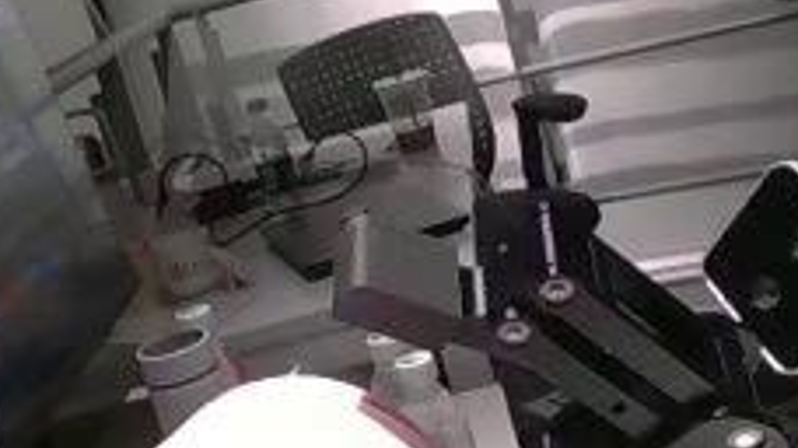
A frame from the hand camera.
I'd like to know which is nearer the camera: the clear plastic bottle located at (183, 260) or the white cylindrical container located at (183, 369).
white cylindrical container
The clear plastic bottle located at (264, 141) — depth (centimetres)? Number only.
249.9
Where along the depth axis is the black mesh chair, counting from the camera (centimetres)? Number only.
299.0
